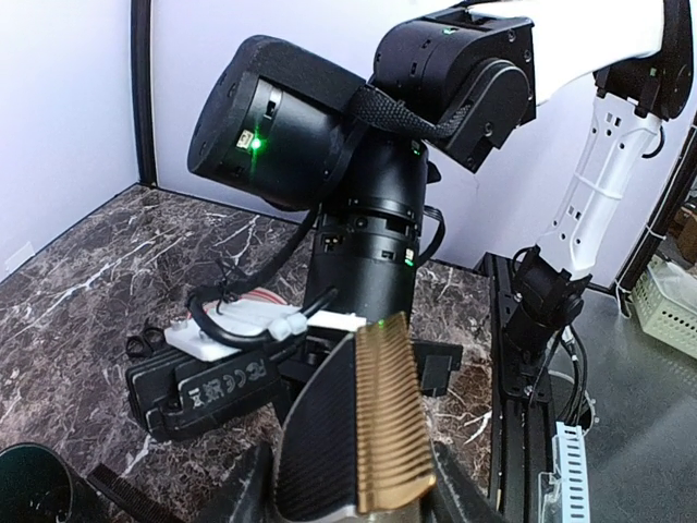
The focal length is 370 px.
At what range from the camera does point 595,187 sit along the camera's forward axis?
301 mm

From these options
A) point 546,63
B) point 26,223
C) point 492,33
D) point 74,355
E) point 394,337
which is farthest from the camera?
point 26,223

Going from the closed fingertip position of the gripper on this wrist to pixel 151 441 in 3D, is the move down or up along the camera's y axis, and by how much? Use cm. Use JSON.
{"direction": "down", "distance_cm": 11.8}

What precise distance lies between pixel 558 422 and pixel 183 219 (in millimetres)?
642

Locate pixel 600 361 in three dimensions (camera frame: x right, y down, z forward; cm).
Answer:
(39.0, 14.6, 45.1)

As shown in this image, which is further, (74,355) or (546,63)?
(74,355)

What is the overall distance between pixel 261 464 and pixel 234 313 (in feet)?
0.22

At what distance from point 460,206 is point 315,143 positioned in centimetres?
52.6

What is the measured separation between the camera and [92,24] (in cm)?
46.3

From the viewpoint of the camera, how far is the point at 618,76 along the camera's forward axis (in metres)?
0.25

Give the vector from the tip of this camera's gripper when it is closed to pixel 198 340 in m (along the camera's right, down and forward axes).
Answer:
(-0.050, -0.028, 0.026)

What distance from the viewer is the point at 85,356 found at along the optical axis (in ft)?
1.17

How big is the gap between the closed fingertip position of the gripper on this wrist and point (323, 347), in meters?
0.07

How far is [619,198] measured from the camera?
29.8 centimetres

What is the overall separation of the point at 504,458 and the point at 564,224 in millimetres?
254

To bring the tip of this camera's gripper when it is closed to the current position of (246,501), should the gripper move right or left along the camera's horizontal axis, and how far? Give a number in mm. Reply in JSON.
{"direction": "left", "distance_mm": 22}

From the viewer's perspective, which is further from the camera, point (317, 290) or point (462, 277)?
point (462, 277)

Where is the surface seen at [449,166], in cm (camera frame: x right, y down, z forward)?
(18.2, -16.1, 59.0)

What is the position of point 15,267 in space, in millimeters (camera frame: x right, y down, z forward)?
(-536, 7, 457)

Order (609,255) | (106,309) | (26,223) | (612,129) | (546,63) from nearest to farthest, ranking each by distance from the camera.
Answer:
(546,63)
(612,129)
(106,309)
(26,223)
(609,255)

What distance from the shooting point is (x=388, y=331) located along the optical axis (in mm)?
77

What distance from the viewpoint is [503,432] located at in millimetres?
361

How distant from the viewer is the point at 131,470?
272 millimetres

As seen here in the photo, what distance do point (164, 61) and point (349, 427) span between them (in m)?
0.78

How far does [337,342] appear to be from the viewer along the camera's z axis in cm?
15.3

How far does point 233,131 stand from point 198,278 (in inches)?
15.87

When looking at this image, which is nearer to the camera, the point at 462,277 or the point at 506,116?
the point at 506,116
